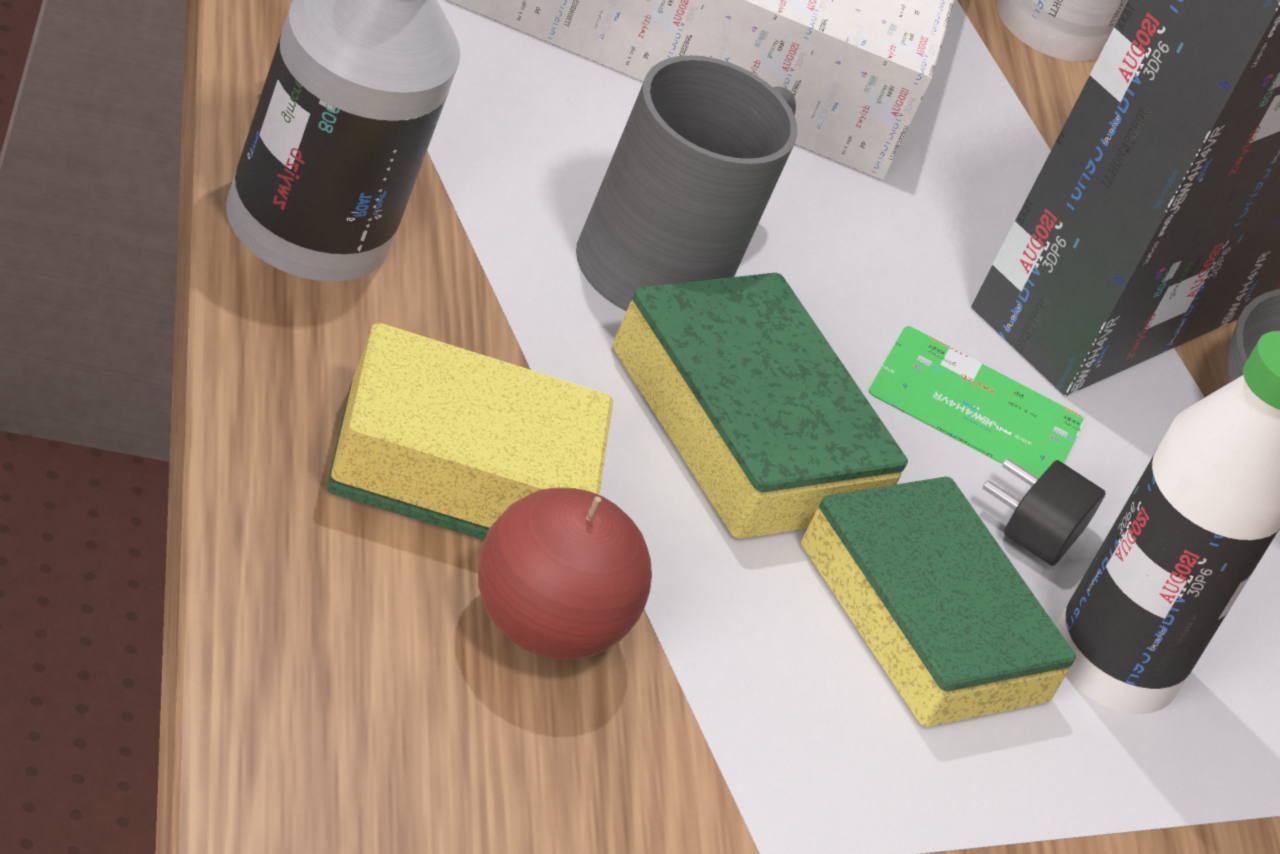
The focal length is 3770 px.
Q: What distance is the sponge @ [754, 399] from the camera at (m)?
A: 1.48
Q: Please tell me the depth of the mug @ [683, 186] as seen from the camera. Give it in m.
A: 1.50
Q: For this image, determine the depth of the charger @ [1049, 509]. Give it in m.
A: 1.51
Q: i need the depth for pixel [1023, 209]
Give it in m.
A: 1.59
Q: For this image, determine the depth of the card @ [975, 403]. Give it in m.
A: 1.58
